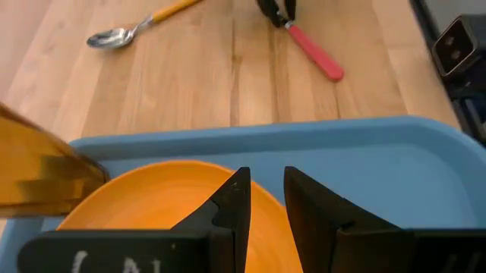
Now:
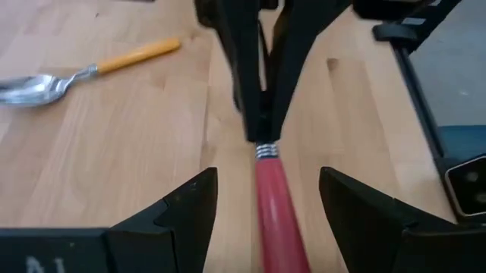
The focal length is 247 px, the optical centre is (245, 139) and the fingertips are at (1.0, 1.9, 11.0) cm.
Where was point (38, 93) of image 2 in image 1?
[117, 39]
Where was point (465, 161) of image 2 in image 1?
[445, 31]
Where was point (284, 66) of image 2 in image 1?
out of view
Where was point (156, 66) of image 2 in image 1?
[194, 10]
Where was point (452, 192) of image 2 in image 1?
[438, 62]
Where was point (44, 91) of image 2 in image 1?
[121, 37]
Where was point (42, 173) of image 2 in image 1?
[127, 87]
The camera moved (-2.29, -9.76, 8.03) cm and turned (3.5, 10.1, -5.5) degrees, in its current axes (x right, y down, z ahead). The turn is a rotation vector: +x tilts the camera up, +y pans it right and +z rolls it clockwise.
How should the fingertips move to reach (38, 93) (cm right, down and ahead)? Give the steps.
Same point in image 1: (117, 39)
Lens distortion: small
Without the rotation = (117, 39) rotated by (-3.5, -10.1, 5.5) degrees = (71, 31)
Parallax in y = 31 − 93 = -62 px
Pixels from centre = 31 − 139 = -108 px
Depth = (focal length × move down − pixels from centre × move ahead) ÷ parallax = (247 × (-9.76) − (-108) × 8.03) ÷ (-62) = (-2410.72 − (-867.24)) ÷ (-62) = -1543.48 ÷ (-62) = 24.9 cm
Right of the camera ≈ -21.2 cm
Down from the camera ≈ -4.6 cm
From the fingertips = (right, down, depth) − fingertips = (-21.2, -4.6, 24.9) − (1.0, 1.9, 11.0) = (-22.2, -6.5, 13.9) cm
Would the fingertips close on that exact spot? no
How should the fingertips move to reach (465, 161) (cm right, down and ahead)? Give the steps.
Same point in image 1: (445, 31)
Lens distortion: small
Without the rotation = (445, 31) rotated by (-3.5, -10.1, 5.5) degrees = (385, 75)
Parallax in y = 75 − 161 = -86 px
Pixels from centre = 75 − 139 = -64 px
Depth = (focal length × move down − pixels from centre × move ahead) ÷ parallax = (247 × (-9.76) − (-64) × 8.03) ÷ (-86) = (-2410.72 − (-513.92)) ÷ (-86) = -1896.8 ÷ (-86) = 22.1 cm
Right of the camera ≈ 20.1 cm
Down from the camera ≈ 2.1 cm
From the fingertips = (right, down, depth) − fingertips = (20.1, 2.1, 22.1) − (1.0, 1.9, 11.0) = (19.1, 0.2, 11.1) cm
Would the fingertips close on that exact spot? no
